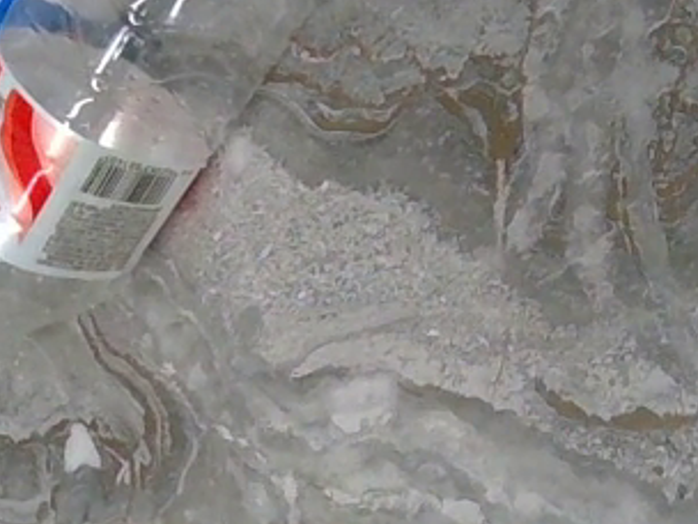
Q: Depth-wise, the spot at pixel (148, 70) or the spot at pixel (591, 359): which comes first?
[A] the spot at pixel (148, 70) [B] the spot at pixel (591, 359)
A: B
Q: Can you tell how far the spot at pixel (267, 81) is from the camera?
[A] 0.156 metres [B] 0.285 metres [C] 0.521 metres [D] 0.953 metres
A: B
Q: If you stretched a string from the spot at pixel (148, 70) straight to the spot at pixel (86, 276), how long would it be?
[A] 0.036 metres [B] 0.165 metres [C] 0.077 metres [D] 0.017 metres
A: C
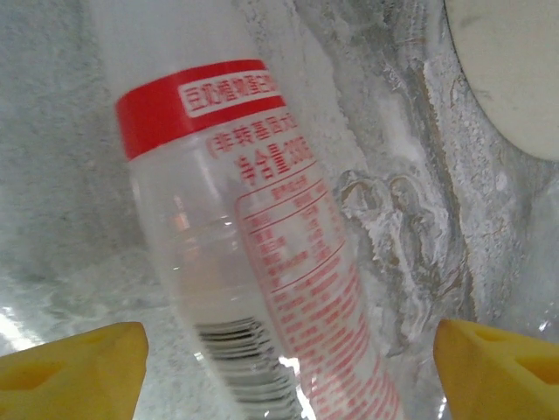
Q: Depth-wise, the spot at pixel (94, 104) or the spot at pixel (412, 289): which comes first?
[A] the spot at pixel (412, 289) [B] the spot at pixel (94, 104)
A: B
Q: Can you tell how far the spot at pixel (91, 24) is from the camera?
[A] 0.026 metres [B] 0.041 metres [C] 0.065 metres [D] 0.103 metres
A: D
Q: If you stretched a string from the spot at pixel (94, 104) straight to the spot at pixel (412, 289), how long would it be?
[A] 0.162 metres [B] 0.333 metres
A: A
